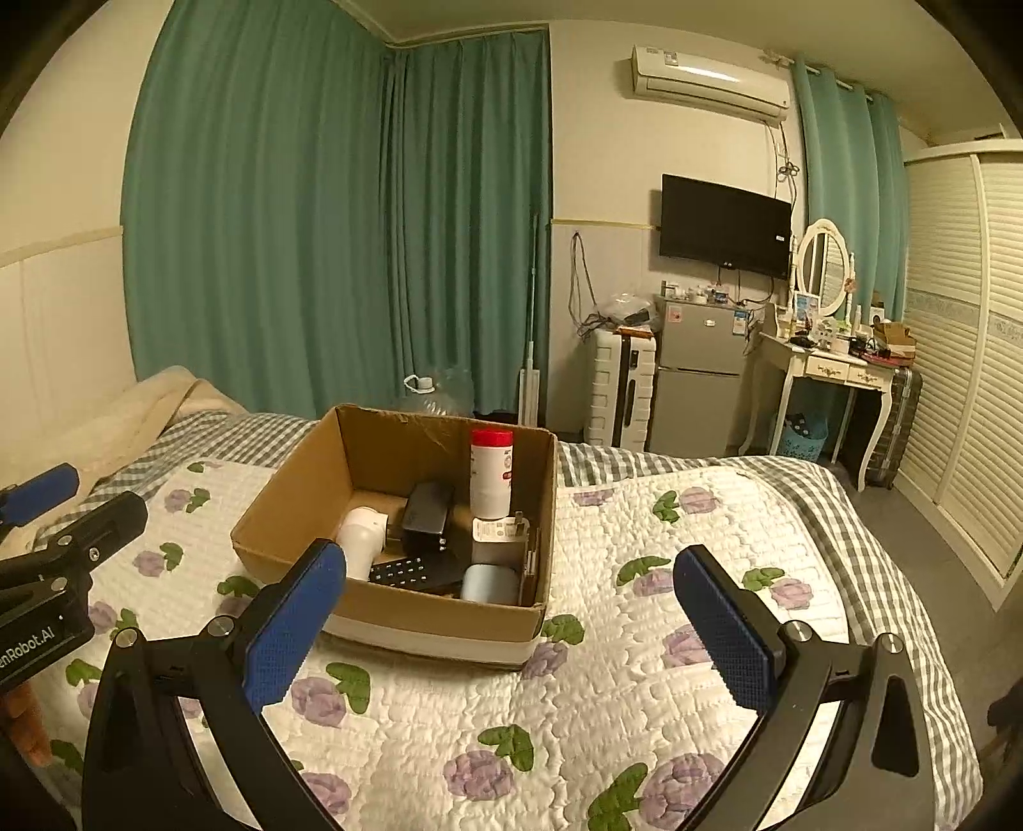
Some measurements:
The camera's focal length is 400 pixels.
**Question:** Looking from the white bottle near (491, 442) in the image, is the white charger block near (484, 584) up or down?
**Answer:** down

**Question:** To end up at the small fridge near (701, 356), should the brown cardboard box near (360, 457) be nudged left or right?
**Answer:** right

**Question:** Tell me if the white charger block near (484, 584) is up or down from the brown cardboard box near (360, 457) in this photo.
**Answer:** down

**Question:** Which way must the small fridge near (701, 356) move to reach the white bottle near (491, 442), left or right?
**Answer:** left

**Question:** In the picture, is the white charger block near (484, 584) further left or further right than the small fridge near (701, 356)?
**Answer:** left

